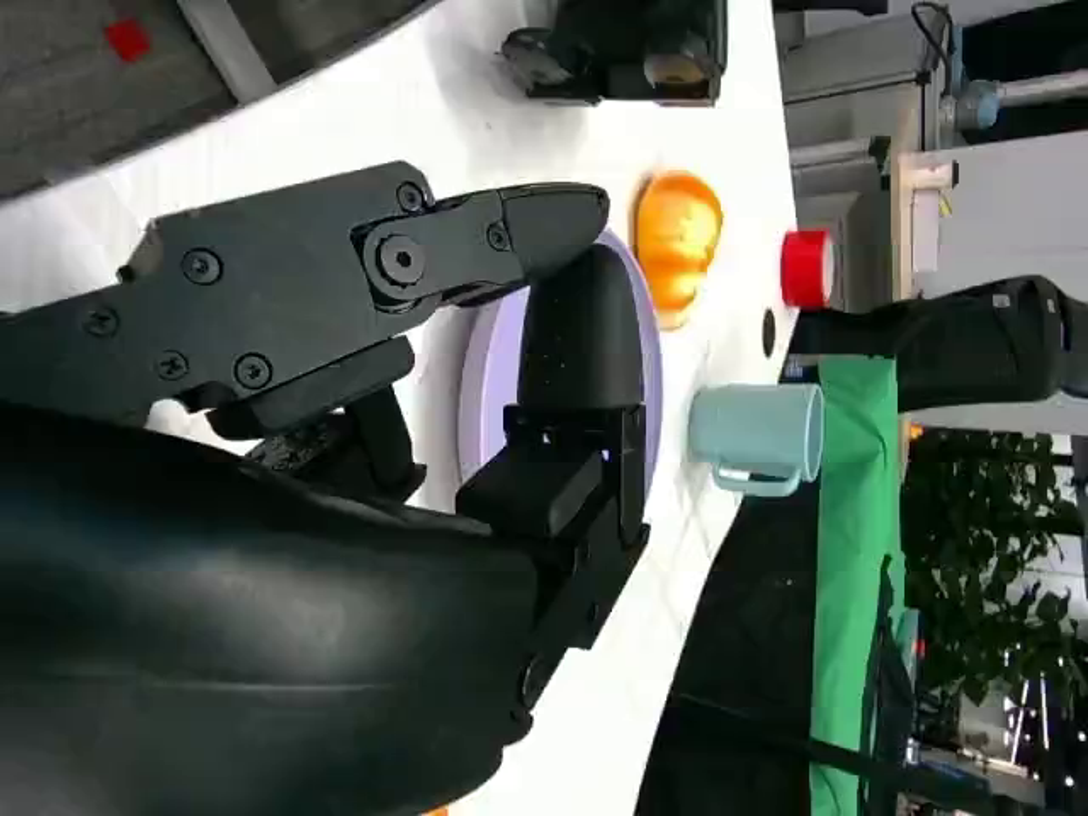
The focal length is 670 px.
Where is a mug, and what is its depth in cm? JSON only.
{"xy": [762, 434], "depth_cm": 52.0}
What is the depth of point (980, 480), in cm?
407.5
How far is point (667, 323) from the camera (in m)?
0.462
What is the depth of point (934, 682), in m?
4.238
